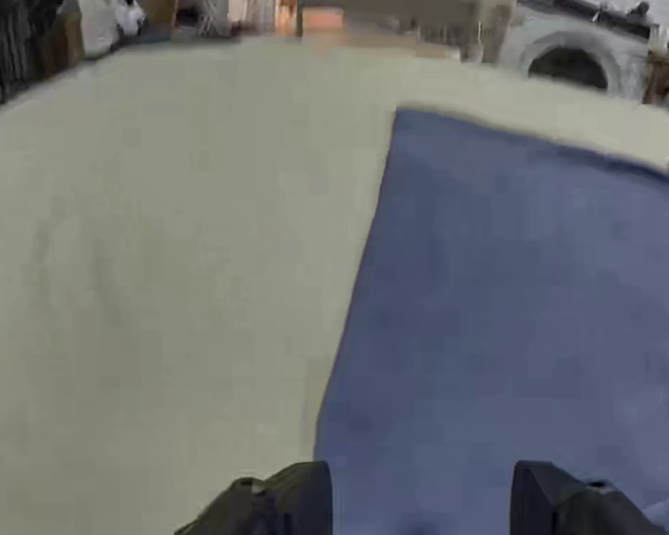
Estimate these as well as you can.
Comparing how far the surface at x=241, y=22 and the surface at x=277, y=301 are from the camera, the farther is the surface at x=241, y=22.
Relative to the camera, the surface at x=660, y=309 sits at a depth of 0.24 metres.
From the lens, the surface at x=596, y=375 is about 0.20 metres away.
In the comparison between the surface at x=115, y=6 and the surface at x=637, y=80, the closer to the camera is the surface at x=637, y=80.
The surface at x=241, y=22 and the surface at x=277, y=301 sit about 6.43 metres from each other.
